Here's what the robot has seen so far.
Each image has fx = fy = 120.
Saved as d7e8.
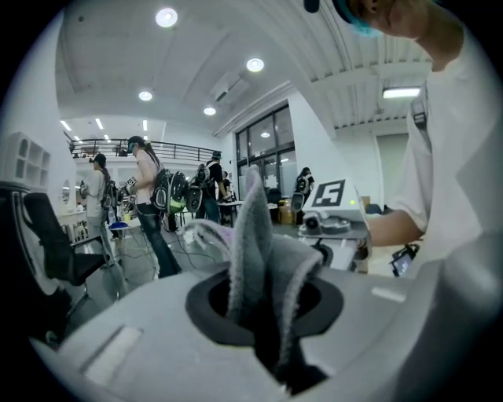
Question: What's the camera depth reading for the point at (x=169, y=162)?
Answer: ~4.58 m.

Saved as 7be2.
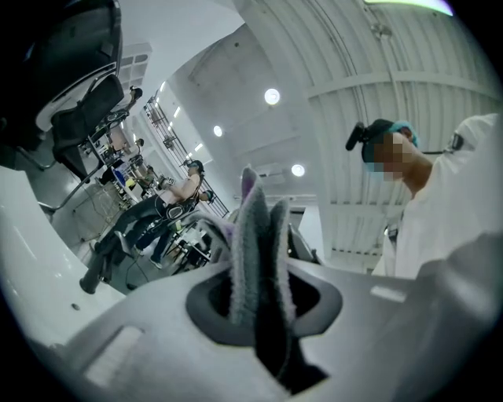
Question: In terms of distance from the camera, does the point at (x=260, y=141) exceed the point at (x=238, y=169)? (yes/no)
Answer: No.

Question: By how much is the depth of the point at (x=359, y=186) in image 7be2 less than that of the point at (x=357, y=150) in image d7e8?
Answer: 0.91 m.

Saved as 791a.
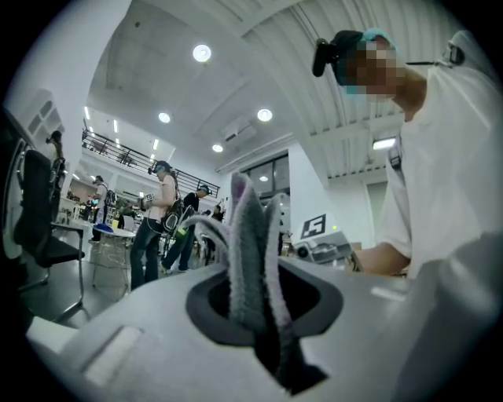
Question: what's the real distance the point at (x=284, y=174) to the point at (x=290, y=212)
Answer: ~1.87 m.

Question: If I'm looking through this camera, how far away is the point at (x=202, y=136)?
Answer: ~5.60 m.

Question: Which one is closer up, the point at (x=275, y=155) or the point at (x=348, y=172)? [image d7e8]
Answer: The point at (x=348, y=172).

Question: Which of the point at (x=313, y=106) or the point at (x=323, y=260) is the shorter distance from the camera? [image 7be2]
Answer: The point at (x=313, y=106).

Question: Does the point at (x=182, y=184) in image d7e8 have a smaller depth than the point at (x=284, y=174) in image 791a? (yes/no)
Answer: Yes.

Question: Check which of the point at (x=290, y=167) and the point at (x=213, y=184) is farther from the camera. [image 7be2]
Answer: The point at (x=213, y=184).

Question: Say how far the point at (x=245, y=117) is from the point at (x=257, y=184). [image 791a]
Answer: ~3.21 m.

